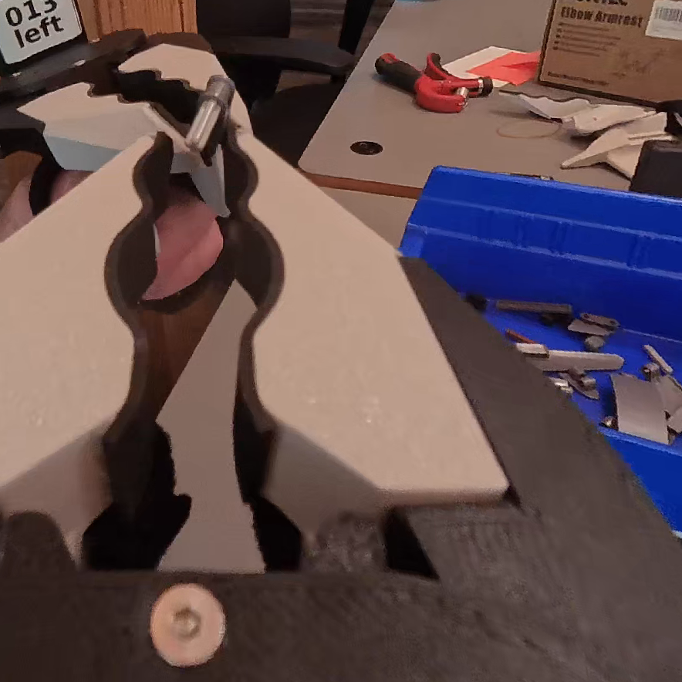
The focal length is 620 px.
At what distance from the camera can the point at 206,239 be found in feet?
0.86

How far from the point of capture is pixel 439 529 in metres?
0.07

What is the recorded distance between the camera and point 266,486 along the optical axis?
83 mm

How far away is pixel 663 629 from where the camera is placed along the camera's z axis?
0.07 metres

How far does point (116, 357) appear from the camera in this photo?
75mm

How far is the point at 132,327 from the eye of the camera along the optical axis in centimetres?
8.0

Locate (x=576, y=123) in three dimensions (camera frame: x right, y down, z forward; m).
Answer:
(0.244, -0.236, 0.699)

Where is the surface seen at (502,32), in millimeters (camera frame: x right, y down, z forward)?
(264, -511, 1024)

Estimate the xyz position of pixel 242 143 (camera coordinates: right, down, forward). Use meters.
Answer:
(-0.019, -0.039, 0.117)

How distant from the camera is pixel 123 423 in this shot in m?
0.07

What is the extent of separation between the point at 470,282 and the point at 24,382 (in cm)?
46.1

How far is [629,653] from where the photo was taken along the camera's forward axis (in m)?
0.07

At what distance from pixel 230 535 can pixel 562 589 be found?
315 millimetres

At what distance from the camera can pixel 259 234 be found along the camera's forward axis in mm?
99
